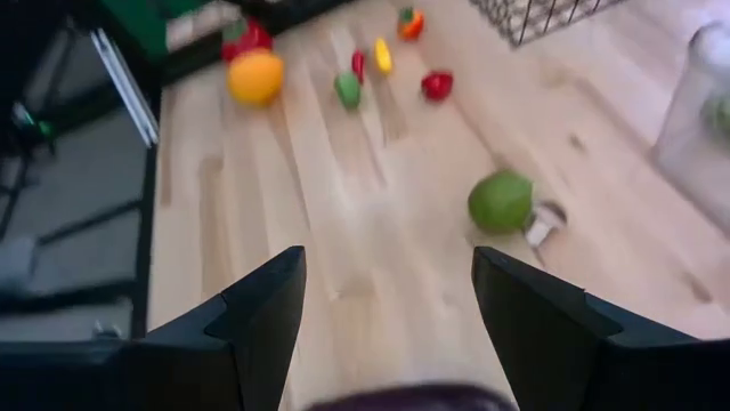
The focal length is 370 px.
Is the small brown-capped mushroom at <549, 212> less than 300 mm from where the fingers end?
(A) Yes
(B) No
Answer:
A
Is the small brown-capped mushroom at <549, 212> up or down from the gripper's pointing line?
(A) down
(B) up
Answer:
A
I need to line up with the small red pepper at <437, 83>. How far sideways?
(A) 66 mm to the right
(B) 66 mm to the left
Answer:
A
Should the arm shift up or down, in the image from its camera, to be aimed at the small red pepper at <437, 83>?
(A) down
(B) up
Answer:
B
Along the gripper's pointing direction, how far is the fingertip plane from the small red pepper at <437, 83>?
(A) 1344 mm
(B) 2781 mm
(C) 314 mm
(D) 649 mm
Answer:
C
